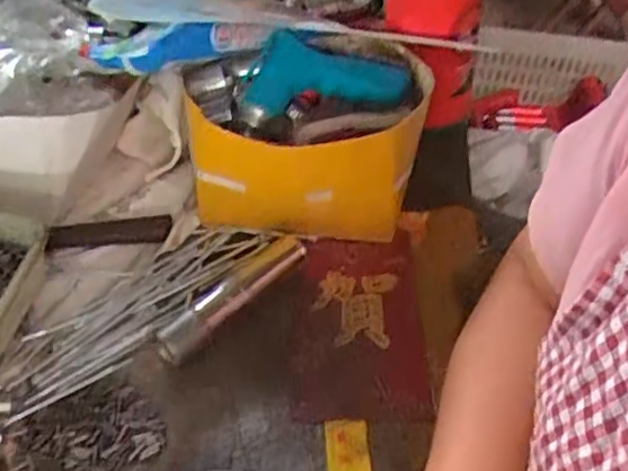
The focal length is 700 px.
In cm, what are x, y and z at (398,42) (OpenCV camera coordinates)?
(6.6, -15.2, 54.9)

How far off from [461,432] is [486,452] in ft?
0.074

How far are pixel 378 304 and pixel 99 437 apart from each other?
0.667ft

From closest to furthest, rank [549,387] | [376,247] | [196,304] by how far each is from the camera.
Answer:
[549,387]
[196,304]
[376,247]

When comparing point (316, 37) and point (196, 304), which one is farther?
point (316, 37)

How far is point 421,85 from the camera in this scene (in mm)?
525

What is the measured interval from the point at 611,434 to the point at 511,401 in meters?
0.103

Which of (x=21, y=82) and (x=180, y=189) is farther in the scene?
(x=180, y=189)

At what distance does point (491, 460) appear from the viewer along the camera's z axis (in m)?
0.341

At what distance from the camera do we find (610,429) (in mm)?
261

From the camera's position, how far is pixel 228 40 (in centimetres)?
51.0

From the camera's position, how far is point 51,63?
1.642 ft

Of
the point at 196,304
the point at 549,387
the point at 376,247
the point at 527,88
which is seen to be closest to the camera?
the point at 549,387

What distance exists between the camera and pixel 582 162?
1.053 ft

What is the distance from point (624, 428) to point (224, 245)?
333mm

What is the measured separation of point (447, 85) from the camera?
58.3 centimetres

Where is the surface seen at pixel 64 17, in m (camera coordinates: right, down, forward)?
(-0.205, -0.179, 0.569)

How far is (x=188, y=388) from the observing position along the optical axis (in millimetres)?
439

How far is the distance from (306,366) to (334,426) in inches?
1.92

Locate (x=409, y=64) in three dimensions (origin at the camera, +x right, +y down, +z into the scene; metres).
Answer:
(0.074, -0.133, 0.544)

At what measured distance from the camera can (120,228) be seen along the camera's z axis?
0.523m

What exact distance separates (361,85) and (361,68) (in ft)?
0.043
